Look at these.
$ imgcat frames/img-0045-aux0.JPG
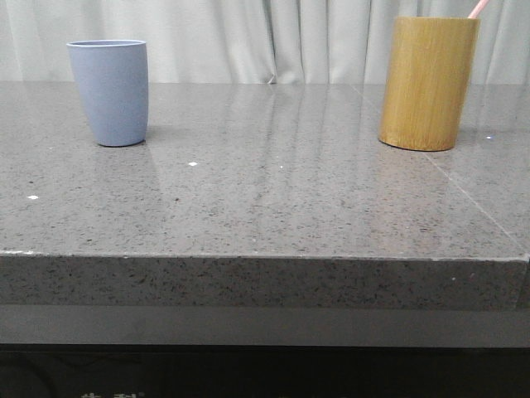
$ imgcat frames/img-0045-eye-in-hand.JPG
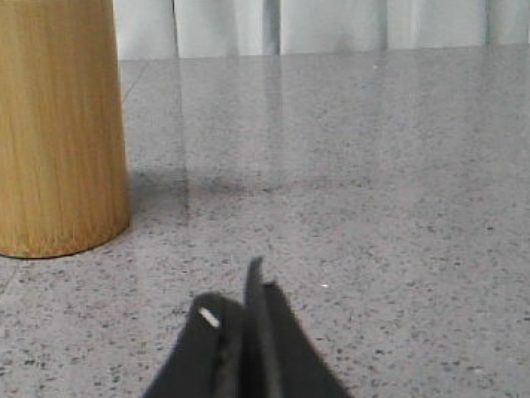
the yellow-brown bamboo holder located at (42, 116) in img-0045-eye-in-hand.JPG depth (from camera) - 13.3in
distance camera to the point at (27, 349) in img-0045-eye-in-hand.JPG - 11.7in
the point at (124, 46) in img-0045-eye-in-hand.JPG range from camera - 30.1in
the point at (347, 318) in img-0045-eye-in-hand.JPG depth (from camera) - 12.3in
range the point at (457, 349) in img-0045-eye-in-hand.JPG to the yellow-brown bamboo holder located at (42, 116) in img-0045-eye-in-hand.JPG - 8.2in
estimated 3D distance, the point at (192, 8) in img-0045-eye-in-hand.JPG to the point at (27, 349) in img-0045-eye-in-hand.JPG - 20.4in
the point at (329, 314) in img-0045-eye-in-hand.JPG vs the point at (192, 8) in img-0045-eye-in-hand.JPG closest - the point at (329, 314) in img-0045-eye-in-hand.JPG
